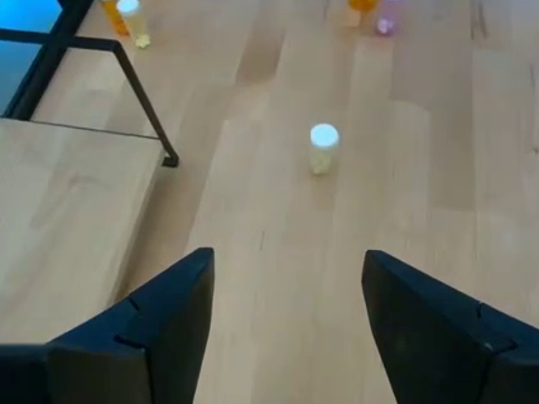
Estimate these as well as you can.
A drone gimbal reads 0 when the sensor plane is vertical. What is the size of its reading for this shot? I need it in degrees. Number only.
65
